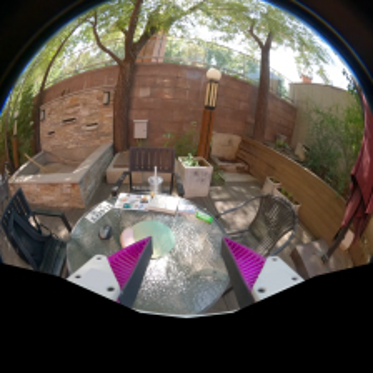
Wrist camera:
Operator: From where this photo was taken, how far away is the round table @ <184, 280> (metres)? Tell me briefly.
Robot: Estimated at 0.45 metres.
Operator: how far away is the brick wall @ <167, 103> from the camera in this shot
Give it in metres. Tell me briefly.
Robot: Approximately 3.07 metres.
Operator: If I'm looking through this camera, how far away is the white pot @ <195, 175> (metres)? Tell me briefly.
Robot: Approximately 2.07 metres.
Operator: Find the real distance, not the image one, between the pale green round mat @ <159, 235> and the round table @ <184, 280>. Give it in metres. Tell me briefly.
Robot: The distance is about 0.24 metres.
Operator: Tell me the distance between the white pot @ <195, 175> and the spot at pixel <179, 243>. Give it in metres. Tell me briefly.
Robot: Just about 1.53 metres.
Operator: Nearer to camera: the spot at pixel <297, 242>, or the wooden fence @ <309, 184>? Tell me briefly.
Robot: The spot at pixel <297, 242> is nearer the lens.
Operator: please estimate depth for the spot at pixel <160, 67>
Give it in metres. Tell me briefly.
Robot: About 2.53 metres.
Operator: For this image, is the camera closer to the pale green round mat @ <159, 235> or not, when compared with the spot at pixel <137, 135>?
Robot: Yes
